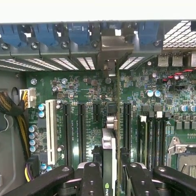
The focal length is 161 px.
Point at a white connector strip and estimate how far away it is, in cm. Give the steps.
Position in the image: (51, 126)
Endpoints: (50, 99), (52, 164)
Apparent span = sqrt((52 - 50)^2 + (164 - 99)^2) = 65 px
Actual span ≈ 8.6 cm
Depth = focal length * actual span / apparent span = 161 * 8.6 / 65 = 21.3 cm
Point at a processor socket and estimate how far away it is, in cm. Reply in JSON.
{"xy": [193, 159], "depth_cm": 22.2}
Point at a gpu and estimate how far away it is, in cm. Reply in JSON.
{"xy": [108, 151], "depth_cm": 13.2}
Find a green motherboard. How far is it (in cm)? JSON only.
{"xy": [167, 94], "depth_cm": 21.7}
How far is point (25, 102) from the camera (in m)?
0.190
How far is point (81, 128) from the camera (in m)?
0.220
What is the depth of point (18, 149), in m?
0.206
